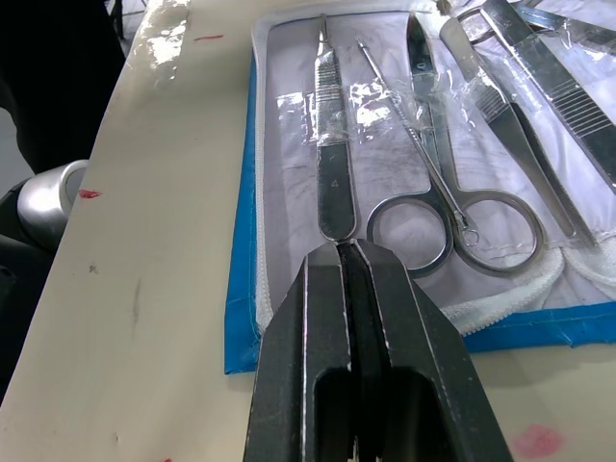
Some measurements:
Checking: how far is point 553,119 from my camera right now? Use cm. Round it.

About 13 centimetres from the camera.

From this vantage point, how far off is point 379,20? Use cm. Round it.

Estimated at 18 centimetres.

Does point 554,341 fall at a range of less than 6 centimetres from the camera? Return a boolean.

false

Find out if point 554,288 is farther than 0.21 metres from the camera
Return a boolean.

false

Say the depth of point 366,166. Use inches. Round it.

Maybe 5 inches.

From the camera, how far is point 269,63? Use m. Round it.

Close to 0.17 metres.

